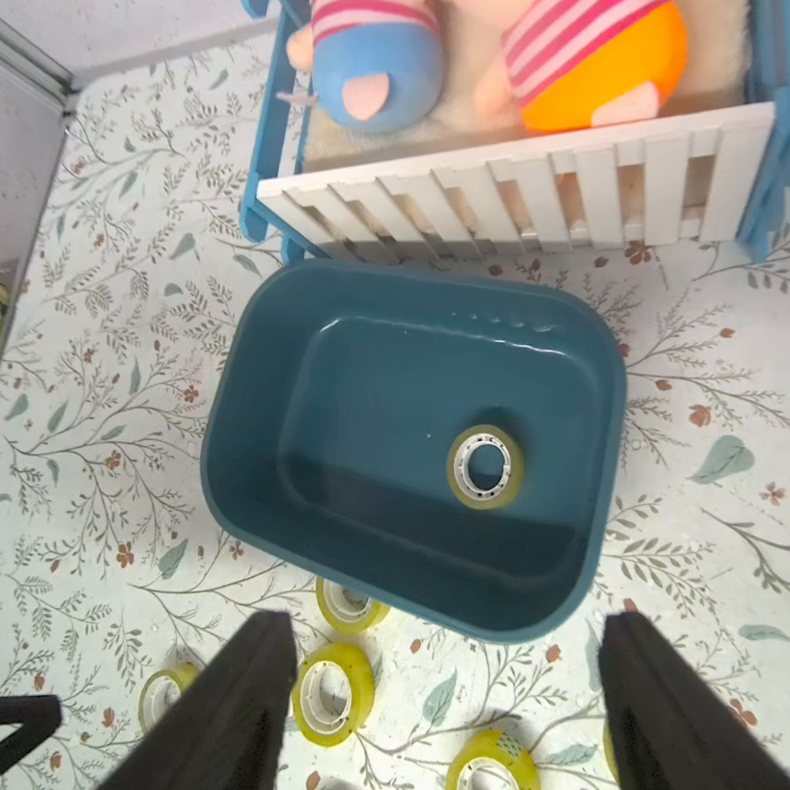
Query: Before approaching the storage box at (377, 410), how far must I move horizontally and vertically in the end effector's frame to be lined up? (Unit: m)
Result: 0.049 to the left; 0.108 down
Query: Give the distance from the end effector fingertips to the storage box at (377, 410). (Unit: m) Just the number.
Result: 0.271
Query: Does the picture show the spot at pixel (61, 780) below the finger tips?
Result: yes
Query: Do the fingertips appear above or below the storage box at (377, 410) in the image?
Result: below
